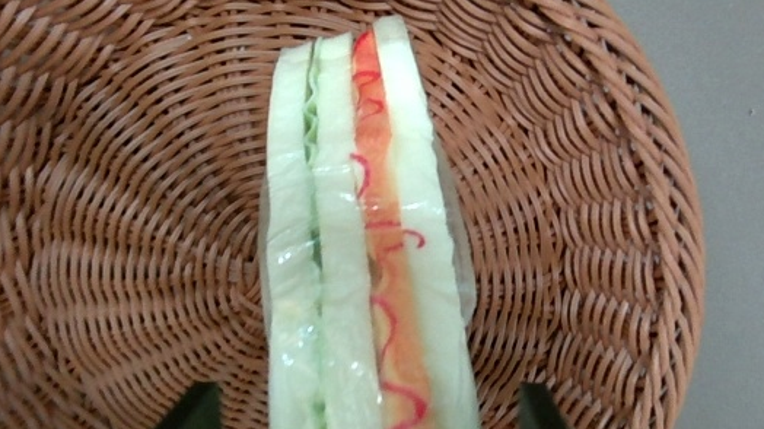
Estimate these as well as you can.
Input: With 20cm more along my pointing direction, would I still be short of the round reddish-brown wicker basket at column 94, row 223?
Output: no
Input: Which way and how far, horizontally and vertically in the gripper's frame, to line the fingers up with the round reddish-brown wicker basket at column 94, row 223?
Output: left by 4.6in, then up by 1.5in
